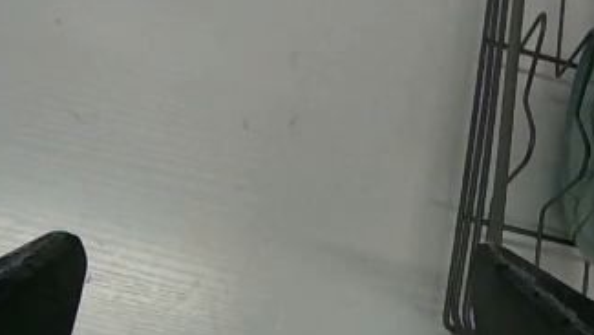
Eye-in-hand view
> If a printed copy of the photo were rotated by 180 degrees once, where would the rack at [514, 48] be, right or left?
1: right
2: left
2: left
> Rotate the picture 90 degrees clockwise: which edge, bottom or top, is the rack at [514, 48] now closer to?
1: top
2: bottom
2: bottom
